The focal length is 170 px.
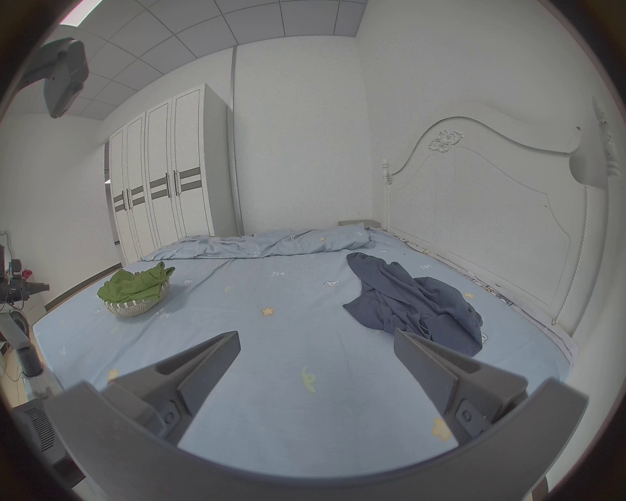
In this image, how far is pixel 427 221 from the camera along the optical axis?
793mm

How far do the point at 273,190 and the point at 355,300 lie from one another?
166.5cm

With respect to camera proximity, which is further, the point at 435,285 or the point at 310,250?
the point at 310,250

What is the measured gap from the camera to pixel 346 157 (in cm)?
169.1

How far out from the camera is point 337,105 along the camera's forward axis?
1497 millimetres

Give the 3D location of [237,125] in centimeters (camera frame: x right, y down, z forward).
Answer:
(-84.8, -143.0, 155.3)

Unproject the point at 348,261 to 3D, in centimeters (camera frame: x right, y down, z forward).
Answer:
(15.8, 4.5, 73.6)

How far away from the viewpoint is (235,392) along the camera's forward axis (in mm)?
215

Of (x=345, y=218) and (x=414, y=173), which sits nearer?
(x=414, y=173)

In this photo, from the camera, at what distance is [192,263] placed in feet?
2.752

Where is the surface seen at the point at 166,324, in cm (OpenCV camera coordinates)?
(-40.6, 20.3, 35.6)

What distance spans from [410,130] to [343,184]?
101.4 centimetres

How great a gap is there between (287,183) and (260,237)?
98.5 cm

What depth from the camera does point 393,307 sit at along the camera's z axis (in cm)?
38.0

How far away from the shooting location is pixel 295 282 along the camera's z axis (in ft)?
1.944

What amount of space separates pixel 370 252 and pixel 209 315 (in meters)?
0.753

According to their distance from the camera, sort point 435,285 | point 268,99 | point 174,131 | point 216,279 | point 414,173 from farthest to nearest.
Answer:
point 268,99, point 174,131, point 414,173, point 216,279, point 435,285

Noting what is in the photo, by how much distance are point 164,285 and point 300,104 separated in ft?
6.728

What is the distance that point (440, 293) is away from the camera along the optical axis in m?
0.364

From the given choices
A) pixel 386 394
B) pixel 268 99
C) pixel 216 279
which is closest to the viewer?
pixel 386 394

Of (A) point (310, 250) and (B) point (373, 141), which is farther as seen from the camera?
(B) point (373, 141)

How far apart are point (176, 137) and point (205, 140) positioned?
328mm

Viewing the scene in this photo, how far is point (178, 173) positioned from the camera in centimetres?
124.6
